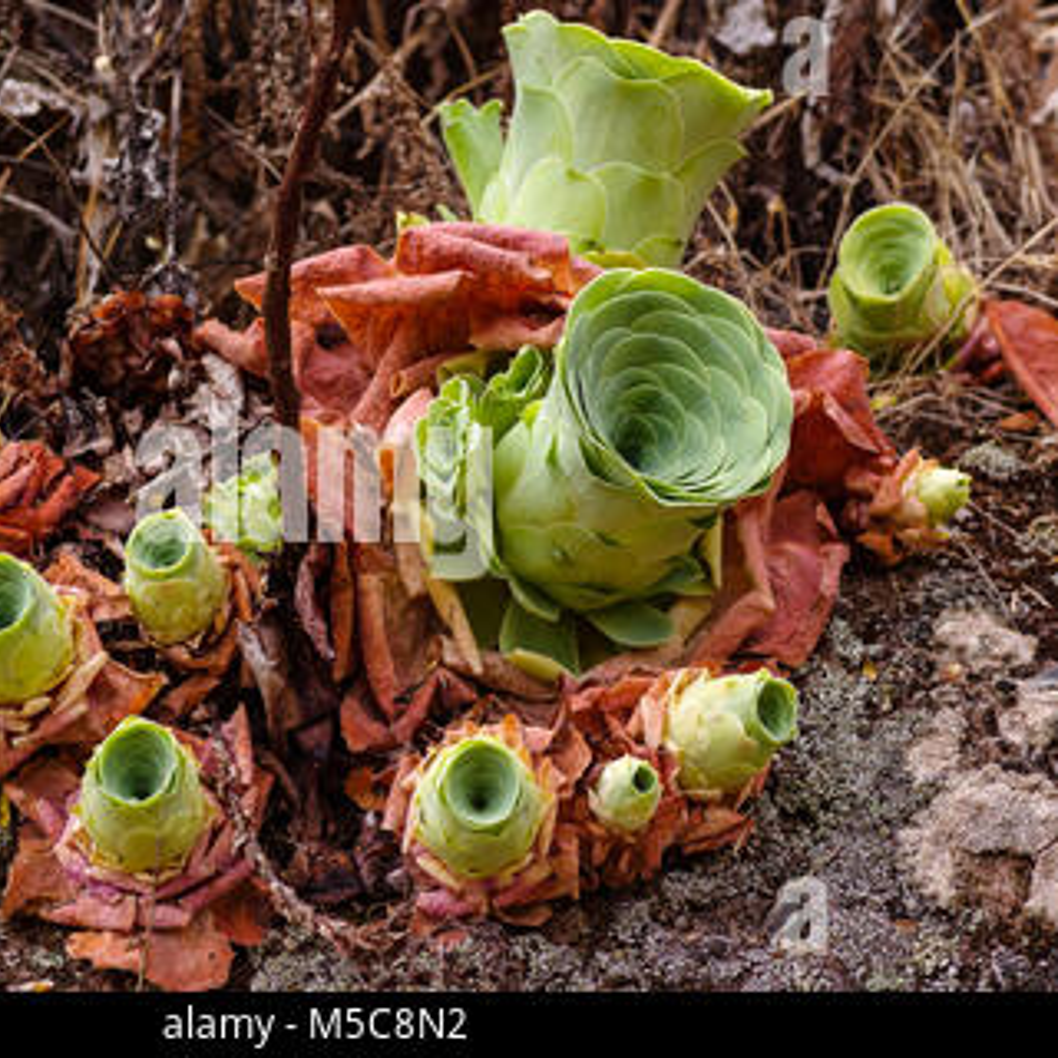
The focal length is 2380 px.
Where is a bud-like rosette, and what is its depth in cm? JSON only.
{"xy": [606, 464], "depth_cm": 60.5}
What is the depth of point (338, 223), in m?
0.900
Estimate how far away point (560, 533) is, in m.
0.626
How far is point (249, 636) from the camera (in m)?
0.640
